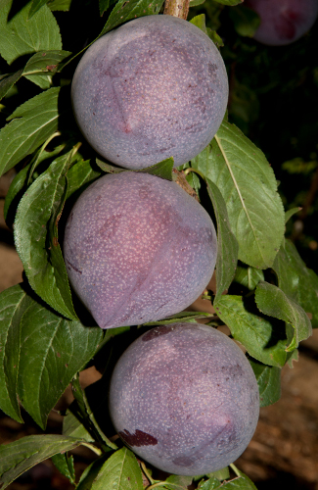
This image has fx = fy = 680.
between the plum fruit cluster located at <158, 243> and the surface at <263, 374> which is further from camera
surface at <263, 374>
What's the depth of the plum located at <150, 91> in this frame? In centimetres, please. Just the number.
24.9
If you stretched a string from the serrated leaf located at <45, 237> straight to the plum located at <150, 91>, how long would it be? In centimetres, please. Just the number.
7.4
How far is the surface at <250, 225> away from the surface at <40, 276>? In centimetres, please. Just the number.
9.7
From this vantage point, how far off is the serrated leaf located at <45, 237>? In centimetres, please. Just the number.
27.8
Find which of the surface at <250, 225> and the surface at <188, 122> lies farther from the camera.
surface at <250, 225>
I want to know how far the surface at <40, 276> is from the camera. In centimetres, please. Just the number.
27.6
